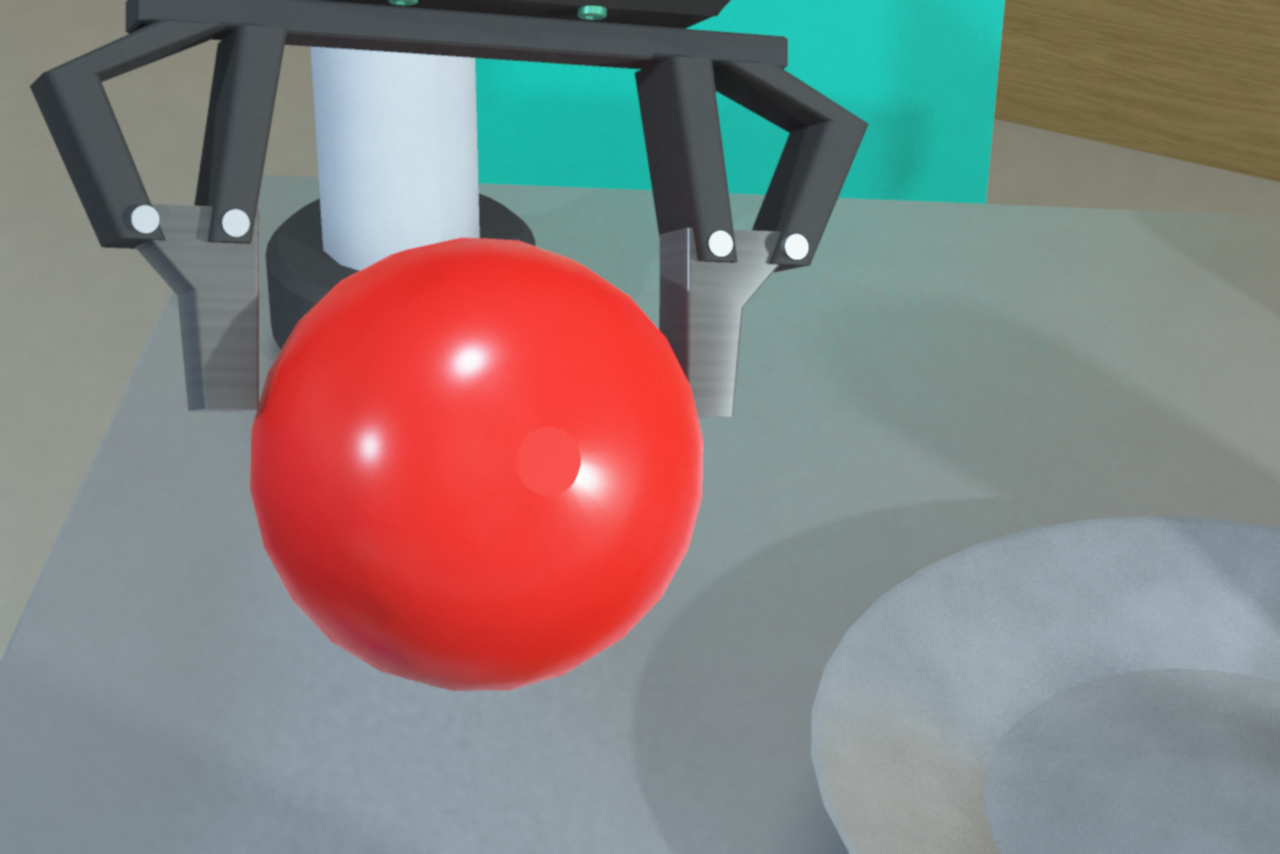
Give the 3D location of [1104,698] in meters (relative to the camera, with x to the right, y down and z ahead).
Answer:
(0.127, 0.074, 0.696)

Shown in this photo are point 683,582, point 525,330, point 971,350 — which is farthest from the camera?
point 971,350

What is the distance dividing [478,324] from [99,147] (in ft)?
0.225

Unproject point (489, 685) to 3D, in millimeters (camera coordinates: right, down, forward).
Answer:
(-26, 44, 433)

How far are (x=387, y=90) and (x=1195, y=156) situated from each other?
7.936 feet

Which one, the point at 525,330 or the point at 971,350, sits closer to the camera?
the point at 525,330

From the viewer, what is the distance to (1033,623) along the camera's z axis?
71.1cm

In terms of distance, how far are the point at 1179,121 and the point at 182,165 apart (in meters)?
1.199

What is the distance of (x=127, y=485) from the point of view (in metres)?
0.787

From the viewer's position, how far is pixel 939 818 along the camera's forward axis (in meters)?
0.646

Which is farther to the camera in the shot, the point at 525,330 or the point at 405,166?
the point at 405,166

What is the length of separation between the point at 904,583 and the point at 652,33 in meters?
0.283

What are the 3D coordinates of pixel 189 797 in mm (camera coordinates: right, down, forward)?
(-117, 96, 664)

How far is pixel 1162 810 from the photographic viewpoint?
2.156 feet

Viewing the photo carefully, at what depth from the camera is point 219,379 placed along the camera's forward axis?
424mm

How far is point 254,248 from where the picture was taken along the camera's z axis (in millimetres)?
427

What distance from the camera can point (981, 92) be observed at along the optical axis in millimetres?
2054

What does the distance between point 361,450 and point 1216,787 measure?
0.335m

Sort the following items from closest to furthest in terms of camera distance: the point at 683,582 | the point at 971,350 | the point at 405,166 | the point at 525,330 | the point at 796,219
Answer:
1. the point at 525,330
2. the point at 796,219
3. the point at 683,582
4. the point at 405,166
5. the point at 971,350

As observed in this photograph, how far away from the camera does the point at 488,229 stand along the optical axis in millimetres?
857

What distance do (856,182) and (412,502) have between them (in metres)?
1.726

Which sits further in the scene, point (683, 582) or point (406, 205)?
point (406, 205)

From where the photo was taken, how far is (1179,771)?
2.199 feet
